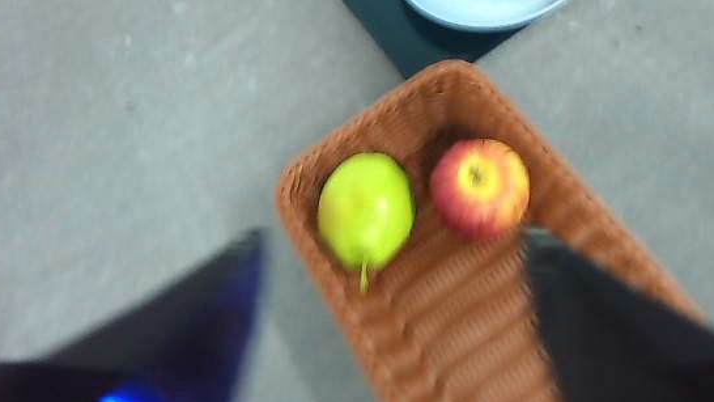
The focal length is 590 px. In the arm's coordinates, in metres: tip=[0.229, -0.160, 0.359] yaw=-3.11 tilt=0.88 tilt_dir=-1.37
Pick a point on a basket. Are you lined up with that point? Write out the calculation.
Basket: pixel (488, 335)
Going straight down, the gripper lands at: (496, 392)
Offset right in the image ≈ -0.003 m
Offset up in the image ≈ 0.038 m
Image right, in the arm's axes = (cos(yaw), sin(yaw)) = (cos(-3.11), sin(-3.11)) = (-1.000, -0.032)
Image up, in the arm's axes = (-sin(yaw), cos(yaw)) = (0.032, -1.000)
Move = offset right * image right + offset up * image up = -0.003 * (-1.000, -0.032) + 0.038 * (0.032, -1.000) = (0.004, -0.038) m
Target = tip + move = (0.229, -0.160) + (0.004, -0.038) = (0.233, -0.198) m
Distance to move = sqrt(0.004^2 + (-0.038)^2) = 0.038 m
Lined up (within 0.02 m)? 0.038 >= 0.02, so no
